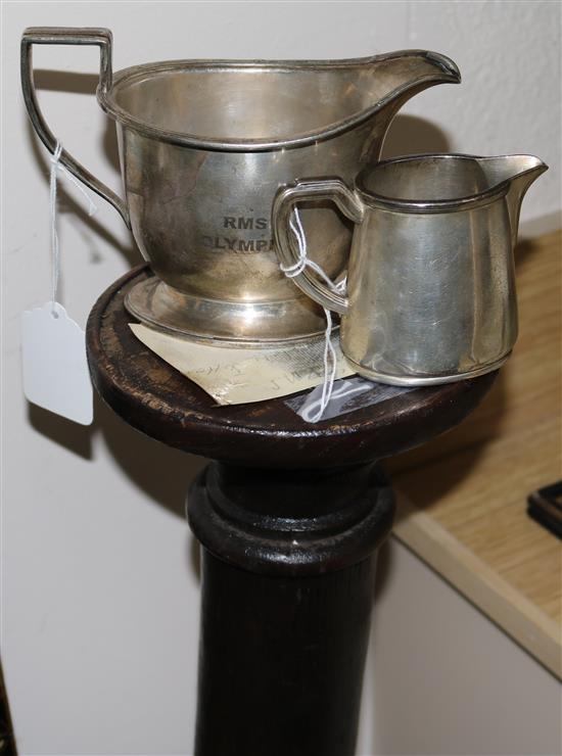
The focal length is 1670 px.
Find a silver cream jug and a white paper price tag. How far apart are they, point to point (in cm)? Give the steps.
Silver cream jug: pixel (233, 172), depth ≈ 60.6 cm
White paper price tag: pixel (56, 364), depth ≈ 70.4 cm
Offset across the image ≈ 10.4 cm
Depth offset = 70.4 - 60.6 = 9.8 cm
Total distance = √(offset across the image² + depth offset²) = √(10.4² + 9.8²) = 14.3 cm
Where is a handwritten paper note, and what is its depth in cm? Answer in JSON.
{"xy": [244, 367], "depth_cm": 63.5}
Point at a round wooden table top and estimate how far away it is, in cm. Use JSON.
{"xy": [254, 422], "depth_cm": 60.7}
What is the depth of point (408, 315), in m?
0.601
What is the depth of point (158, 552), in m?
0.895
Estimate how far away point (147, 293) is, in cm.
68.8
